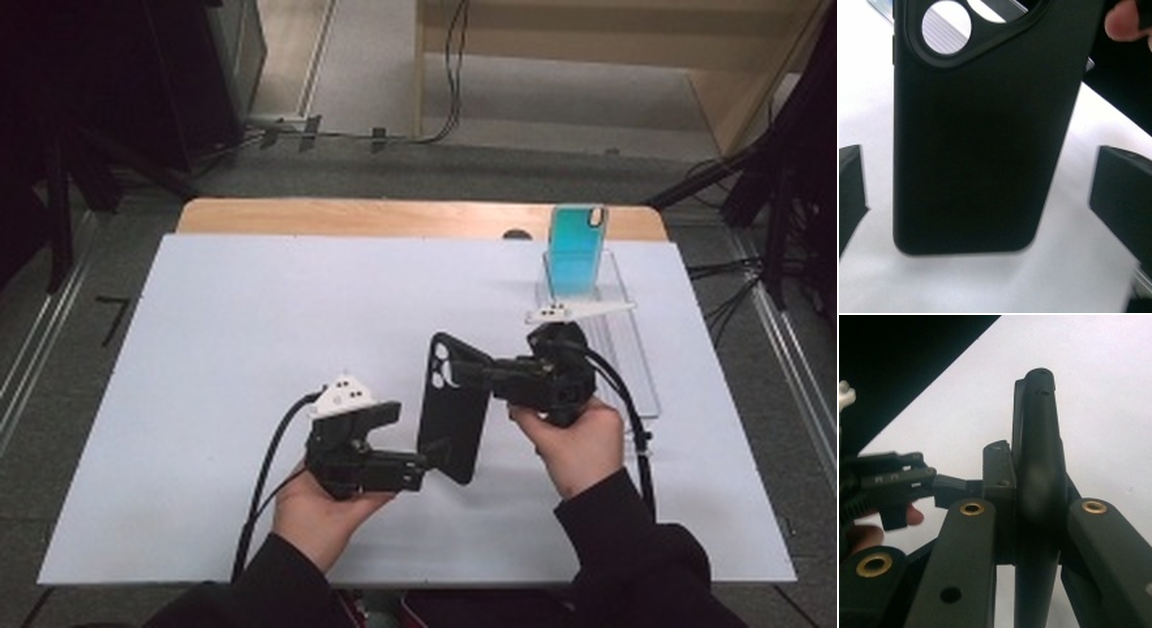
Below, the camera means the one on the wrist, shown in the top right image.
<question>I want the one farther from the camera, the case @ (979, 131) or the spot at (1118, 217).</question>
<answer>The case @ (979, 131)</answer>
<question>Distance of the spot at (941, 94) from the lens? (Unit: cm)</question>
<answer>10.6 cm</answer>
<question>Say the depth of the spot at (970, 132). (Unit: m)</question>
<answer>0.117 m</answer>
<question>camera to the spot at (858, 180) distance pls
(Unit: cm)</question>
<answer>8.1 cm</answer>
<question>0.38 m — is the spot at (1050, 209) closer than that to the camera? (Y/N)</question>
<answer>Y</answer>
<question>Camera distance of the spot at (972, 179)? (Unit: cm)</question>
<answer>12.9 cm</answer>
